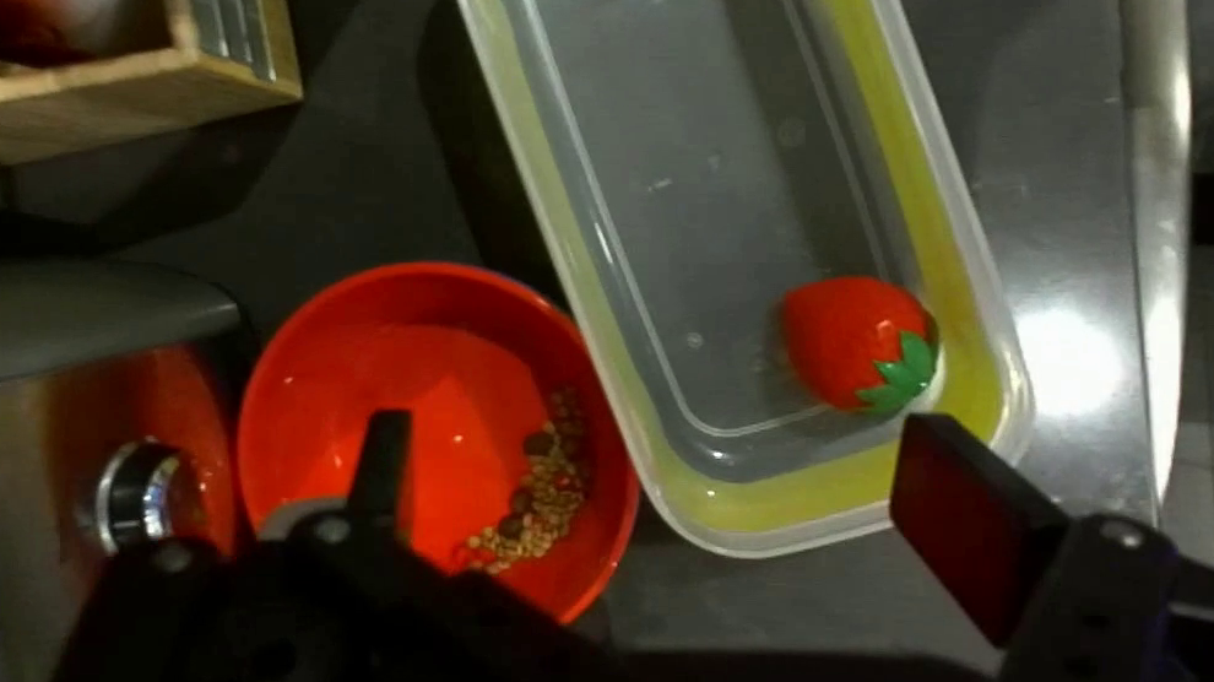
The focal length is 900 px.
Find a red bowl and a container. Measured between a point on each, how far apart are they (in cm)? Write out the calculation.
Red bowl: at (434, 340), depth ≈ 35.9 cm
Container: at (722, 125), depth ≈ 32.7 cm
Gap in the image plane ≈ 13.2 cm
Depth gap = 35.9 - 32.7 = 3.2 cm
Total distance = sqrt(gap in the image plane^2 + depth gap^2) = sqrt(13.2^2 + 3.2^2) = 13.6 cm
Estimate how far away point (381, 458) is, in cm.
13.6
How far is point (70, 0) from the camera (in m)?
0.290
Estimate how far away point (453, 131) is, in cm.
35.0
